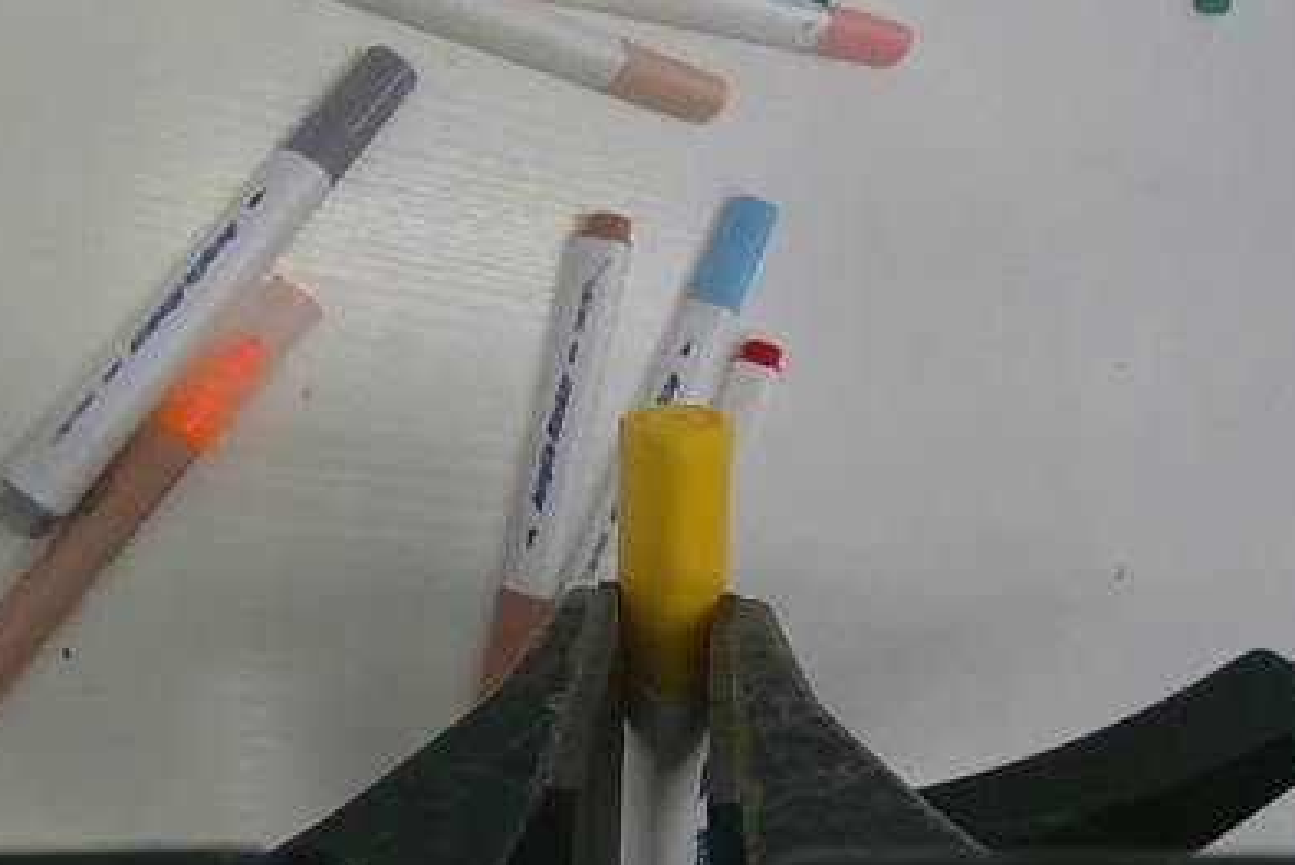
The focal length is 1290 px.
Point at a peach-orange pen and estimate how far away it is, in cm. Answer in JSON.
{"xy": [248, 346], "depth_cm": 26.4}
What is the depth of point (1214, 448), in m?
0.47
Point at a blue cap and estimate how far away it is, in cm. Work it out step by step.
Position in the image: (747, 225)
Opposite edges: (714, 301), (756, 197)
Span in pixels = sqrt((756 - 714)^2 + (301 - 197)^2) = 112 px
Actual span: about 2.9 cm
Distance = focal length * actual span / span in pixels = 1290 * 2.9 / 112 = 33.4 cm
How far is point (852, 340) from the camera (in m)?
0.36
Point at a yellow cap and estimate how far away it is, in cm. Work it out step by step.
Position in the image: (672, 448)
Opposite edges: (668, 695), (677, 406)
Span in pixels = sqrt((677 - 668)^2 + (695 - 406)^2) = 289 px
Actual span: about 3.0 cm
Distance = focal length * actual span / span in pixels = 1290 * 3.0 / 289 = 13.4 cm
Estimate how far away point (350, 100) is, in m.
0.27
